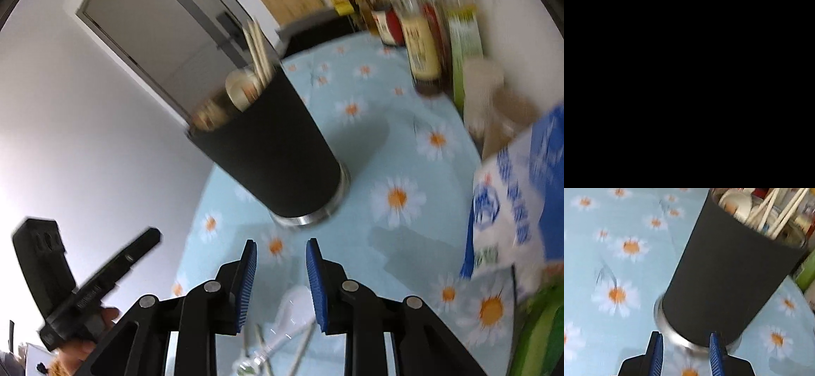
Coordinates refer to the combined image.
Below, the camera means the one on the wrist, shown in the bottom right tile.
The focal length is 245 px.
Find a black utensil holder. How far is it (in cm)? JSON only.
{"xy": [726, 275], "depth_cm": 20.5}
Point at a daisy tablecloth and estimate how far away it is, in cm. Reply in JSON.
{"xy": [592, 260], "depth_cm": 32.6}
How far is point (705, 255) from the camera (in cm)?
21.0
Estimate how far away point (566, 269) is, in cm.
29.5
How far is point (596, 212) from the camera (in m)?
0.418
